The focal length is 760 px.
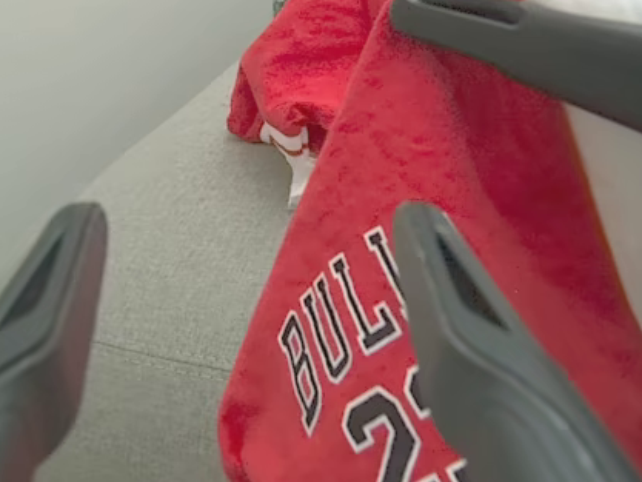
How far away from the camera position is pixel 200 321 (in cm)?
36.9

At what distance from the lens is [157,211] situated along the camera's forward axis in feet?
1.438

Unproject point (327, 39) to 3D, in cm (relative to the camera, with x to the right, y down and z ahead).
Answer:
(0.3, -10.8, 39.8)

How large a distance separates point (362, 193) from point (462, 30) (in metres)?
0.043

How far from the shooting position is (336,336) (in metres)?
0.180

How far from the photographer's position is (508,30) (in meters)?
0.161

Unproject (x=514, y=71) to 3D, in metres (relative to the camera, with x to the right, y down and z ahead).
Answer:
(0.042, -0.037, 0.163)

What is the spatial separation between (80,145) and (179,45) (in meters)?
0.286

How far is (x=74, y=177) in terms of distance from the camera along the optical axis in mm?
887

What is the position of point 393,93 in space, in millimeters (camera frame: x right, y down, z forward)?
(17, -35, 178)

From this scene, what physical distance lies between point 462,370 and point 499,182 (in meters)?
0.102

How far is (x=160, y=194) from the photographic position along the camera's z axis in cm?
45.4

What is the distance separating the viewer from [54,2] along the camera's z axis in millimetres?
801

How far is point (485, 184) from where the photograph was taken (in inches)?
7.07

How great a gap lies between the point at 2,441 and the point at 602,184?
0.470ft

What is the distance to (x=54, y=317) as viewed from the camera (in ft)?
0.271

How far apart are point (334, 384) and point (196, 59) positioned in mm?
1051
